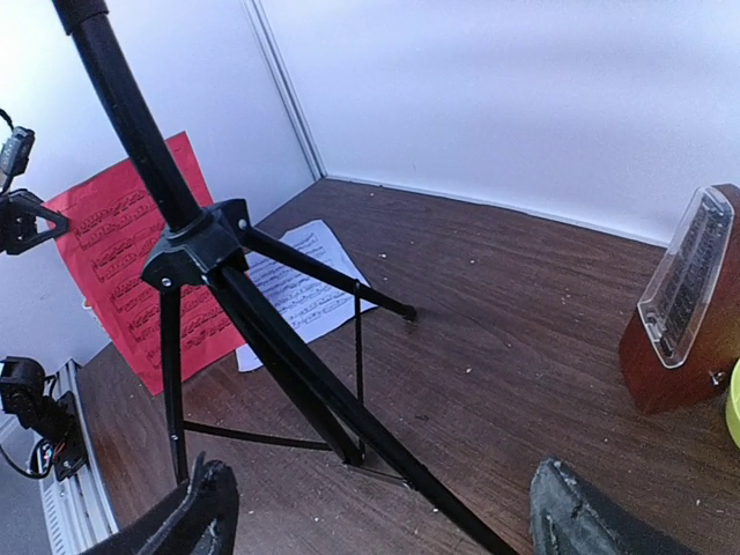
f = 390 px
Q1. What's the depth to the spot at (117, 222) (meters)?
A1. Close to 0.381 m.

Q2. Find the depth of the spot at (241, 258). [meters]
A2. Depth: 0.172 m.

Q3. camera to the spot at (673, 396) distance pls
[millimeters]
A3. The spot at (673, 396) sits about 267 mm away.

